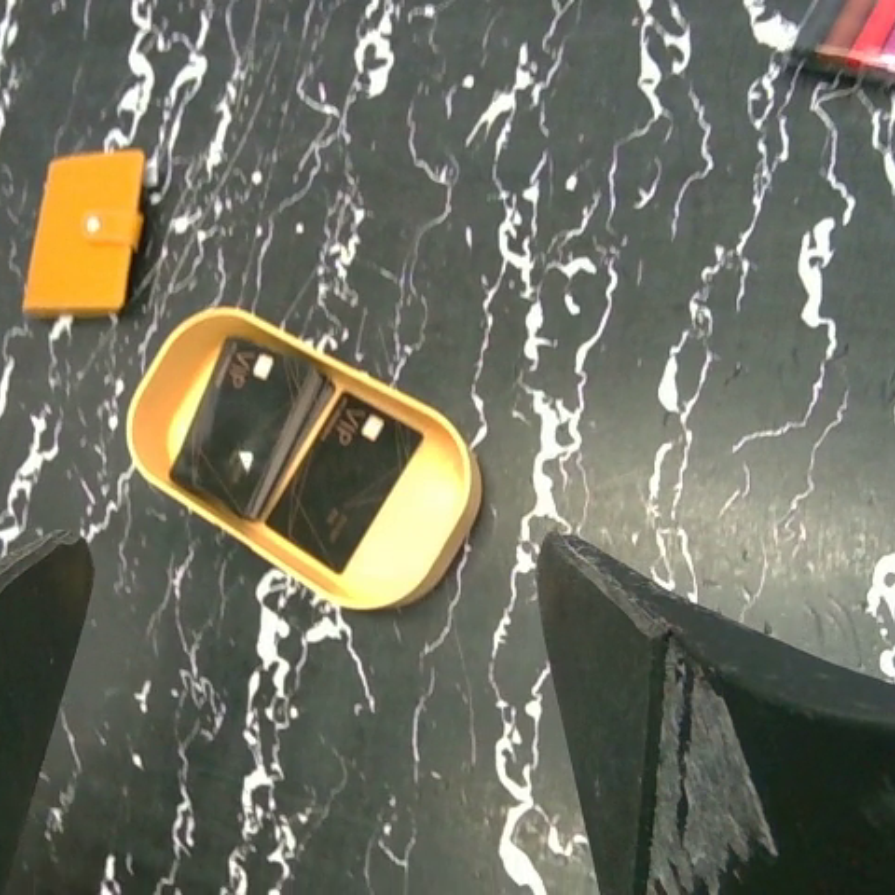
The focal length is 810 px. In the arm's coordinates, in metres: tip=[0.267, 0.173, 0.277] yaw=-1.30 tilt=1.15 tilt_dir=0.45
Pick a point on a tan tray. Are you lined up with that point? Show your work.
Tan tray: pixel (396, 569)
Going straight down, the gripper lands at: (532, 615)
Gap right in the image ≈ -0.066 m
Gap up in the image ≈ 0.025 m
Image right, in the arm's axes = (cos(yaw), sin(yaw)) = (cos(-1.30), sin(-1.30)) = (0.267, -0.964)
Image up, in the arm's axes = (-sin(yaw), cos(yaw)) = (0.964, 0.267)
Move = gap right × image right + gap up × image up = -0.066 × (0.267, -0.964) + 0.025 × (0.964, 0.267) = (0.006, 0.070) m
Target = tip + move = (0.267, 0.173) + (0.006, 0.070) = (0.273, 0.243) m
Distance to move = √(0.006² + 0.070²) = 0.070 m
Lined up (within 0.02 m)? 0.070 ≥ 0.02, so no
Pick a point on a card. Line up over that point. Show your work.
Card: pixel (340, 485)
Going straight down, the gripper lands at: (532, 615)
Gap right in the image ≈ -0.095 m
Gap up in the image ≈ 0.070 m
Image right, in the arm's axes = (cos(yaw), sin(yaw)) = (cos(-1.30), sin(-1.30)) = (0.267, -0.964)
Image up, in the arm's axes = (-sin(yaw), cos(yaw)) = (0.964, 0.267)
Move = gap right × image right + gap up × image up = -0.095 × (0.267, -0.964) + 0.070 × (0.964, 0.267) = (0.042, 0.110) m
Target = tip + move = (0.267, 0.173) + (0.042, 0.110) = (0.309, 0.283) m
Distance to move = √(0.042² + 0.110²) = 0.118 m
Lined up to begin with (within 0.02 m)? 0.118 ≥ 0.02, so no
